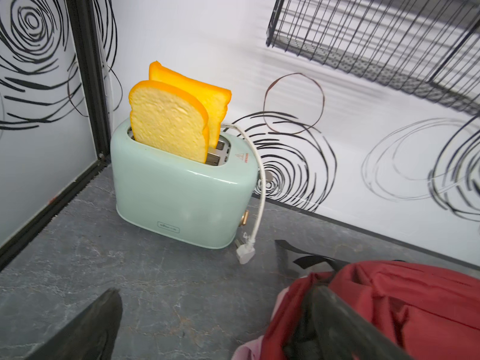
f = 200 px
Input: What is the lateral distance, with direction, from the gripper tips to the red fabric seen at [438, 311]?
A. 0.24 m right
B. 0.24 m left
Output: A
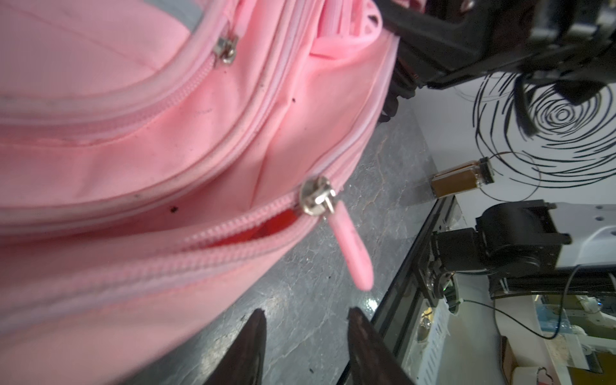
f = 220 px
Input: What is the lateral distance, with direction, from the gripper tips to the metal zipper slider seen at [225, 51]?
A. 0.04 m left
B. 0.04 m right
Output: A
